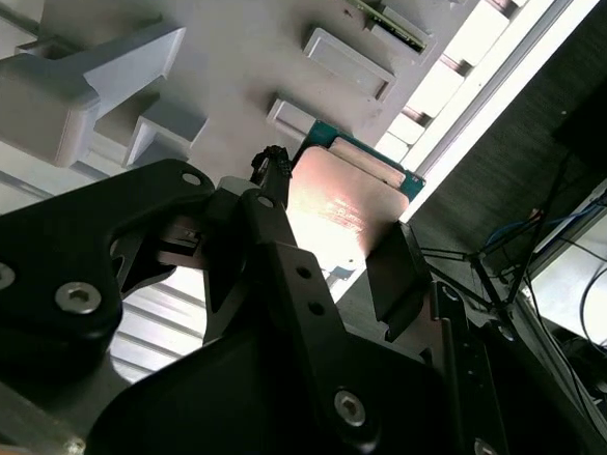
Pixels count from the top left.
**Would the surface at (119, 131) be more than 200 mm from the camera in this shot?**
yes

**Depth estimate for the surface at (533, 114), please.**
1100 mm

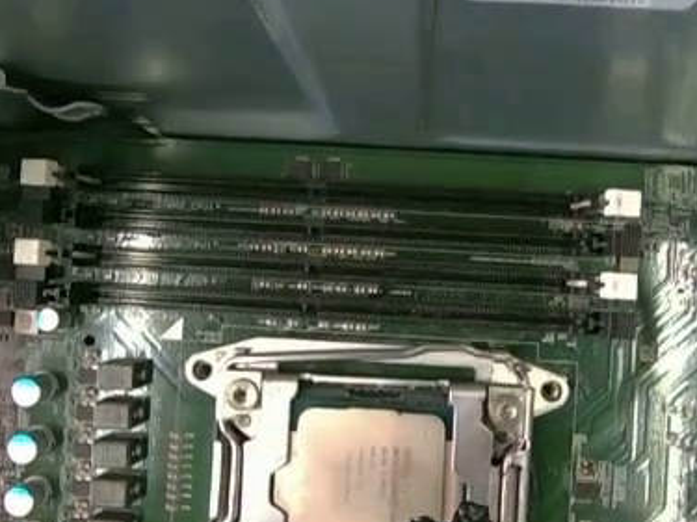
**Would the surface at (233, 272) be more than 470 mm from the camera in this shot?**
no

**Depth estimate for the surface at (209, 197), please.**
205 mm

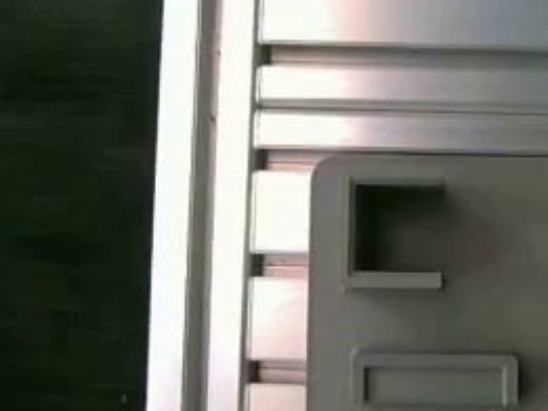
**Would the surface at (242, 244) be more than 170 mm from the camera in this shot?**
yes

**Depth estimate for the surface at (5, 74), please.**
1245 mm

